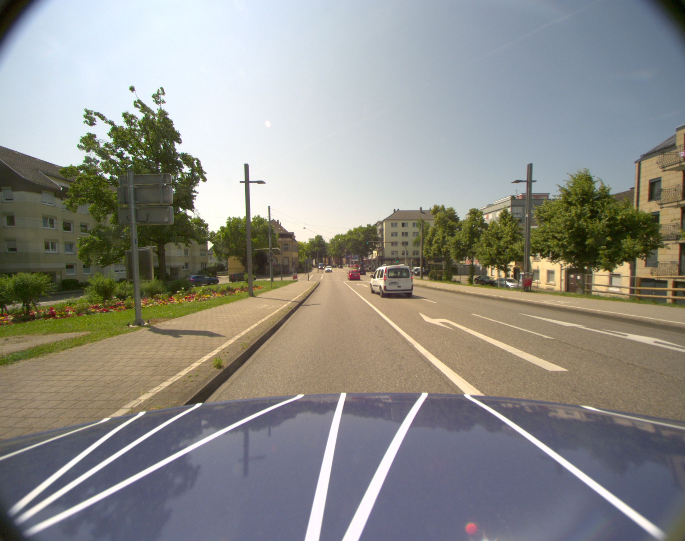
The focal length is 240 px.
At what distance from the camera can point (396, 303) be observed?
11724 millimetres

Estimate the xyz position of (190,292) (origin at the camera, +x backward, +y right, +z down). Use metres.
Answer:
(-16.58, -10.57, 1.32)

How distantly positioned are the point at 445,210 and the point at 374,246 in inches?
1384

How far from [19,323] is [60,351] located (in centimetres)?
572

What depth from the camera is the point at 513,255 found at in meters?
20.1

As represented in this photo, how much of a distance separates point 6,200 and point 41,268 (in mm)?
7856

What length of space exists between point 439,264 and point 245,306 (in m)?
68.9

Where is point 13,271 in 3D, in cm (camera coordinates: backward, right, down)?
(-2637, -3623, -18)

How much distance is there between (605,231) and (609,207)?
129 centimetres

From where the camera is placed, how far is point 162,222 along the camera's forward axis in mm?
6377

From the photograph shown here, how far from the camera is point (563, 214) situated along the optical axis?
48.5ft

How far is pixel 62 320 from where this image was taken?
8384 mm

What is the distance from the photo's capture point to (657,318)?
7146 millimetres

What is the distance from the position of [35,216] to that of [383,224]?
6778cm

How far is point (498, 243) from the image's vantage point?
20.5 meters

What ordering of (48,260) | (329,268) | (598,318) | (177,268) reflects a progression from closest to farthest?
(598,318)
(48,260)
(177,268)
(329,268)

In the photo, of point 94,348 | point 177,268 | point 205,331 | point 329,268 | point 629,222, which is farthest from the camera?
point 329,268

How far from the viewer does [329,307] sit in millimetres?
11271

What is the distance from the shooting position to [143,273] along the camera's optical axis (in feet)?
48.5

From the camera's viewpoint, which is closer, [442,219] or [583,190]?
[583,190]

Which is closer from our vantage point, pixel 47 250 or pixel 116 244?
pixel 116 244

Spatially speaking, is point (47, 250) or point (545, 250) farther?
point (47, 250)

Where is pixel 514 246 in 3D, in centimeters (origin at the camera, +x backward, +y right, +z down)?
(-1726, 1223, -192)
